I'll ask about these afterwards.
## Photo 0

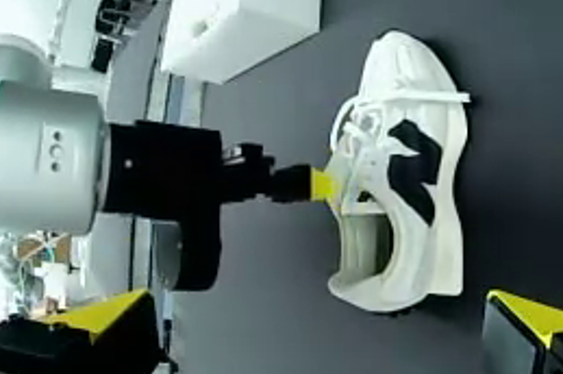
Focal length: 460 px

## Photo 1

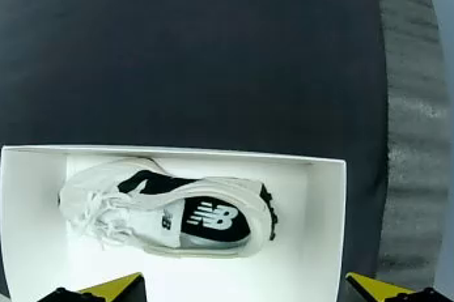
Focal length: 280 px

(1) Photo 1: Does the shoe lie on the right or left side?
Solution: left
